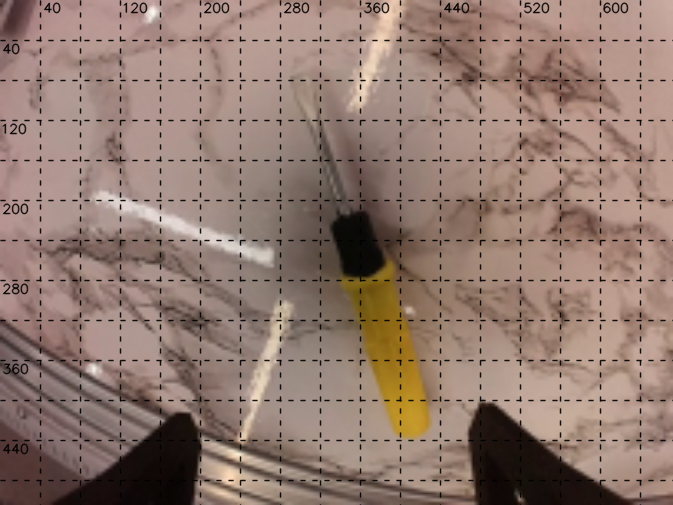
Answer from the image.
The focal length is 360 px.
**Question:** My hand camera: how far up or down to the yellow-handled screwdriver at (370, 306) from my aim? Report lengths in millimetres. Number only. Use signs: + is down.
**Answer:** -18

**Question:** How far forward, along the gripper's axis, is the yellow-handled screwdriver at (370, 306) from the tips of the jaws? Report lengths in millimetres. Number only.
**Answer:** 36

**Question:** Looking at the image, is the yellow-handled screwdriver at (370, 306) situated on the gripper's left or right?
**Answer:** right

